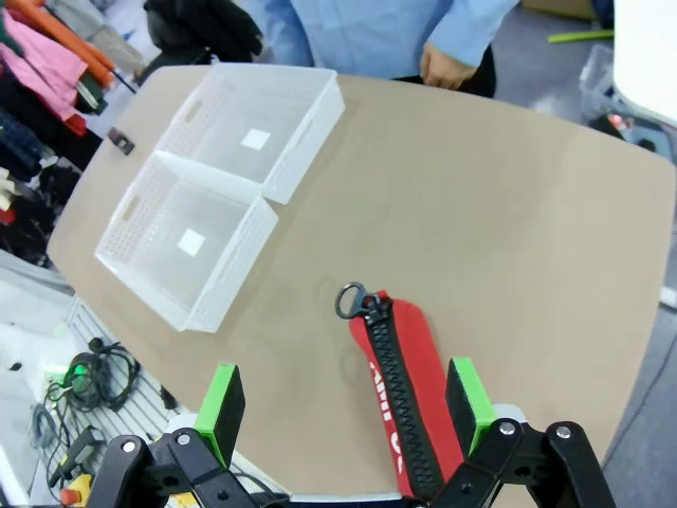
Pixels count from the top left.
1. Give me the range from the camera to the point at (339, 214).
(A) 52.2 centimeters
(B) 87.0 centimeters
A
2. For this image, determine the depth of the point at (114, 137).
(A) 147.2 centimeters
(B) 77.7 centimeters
B
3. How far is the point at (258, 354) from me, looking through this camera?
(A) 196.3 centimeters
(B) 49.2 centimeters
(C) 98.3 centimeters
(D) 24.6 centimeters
B
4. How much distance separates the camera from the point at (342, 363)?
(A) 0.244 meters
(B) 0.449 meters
B
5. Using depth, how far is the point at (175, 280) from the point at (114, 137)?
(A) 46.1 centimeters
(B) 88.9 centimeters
A
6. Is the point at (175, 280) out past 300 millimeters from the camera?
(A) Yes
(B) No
A
